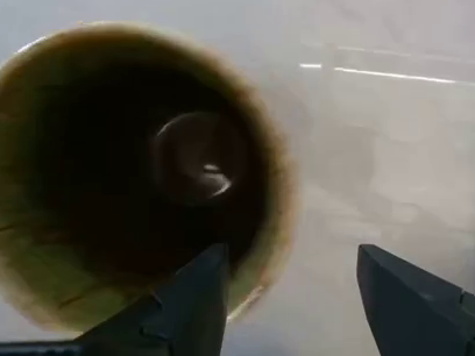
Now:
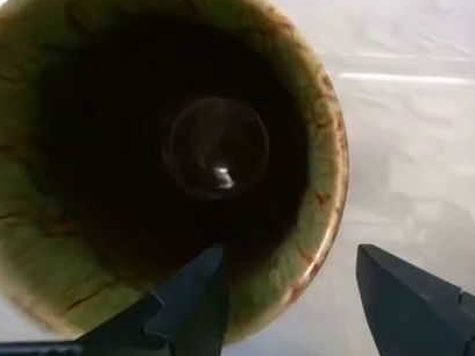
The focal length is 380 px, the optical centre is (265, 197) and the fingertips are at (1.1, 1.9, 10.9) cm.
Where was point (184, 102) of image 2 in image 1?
[168, 117]
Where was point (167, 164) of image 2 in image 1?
[153, 175]
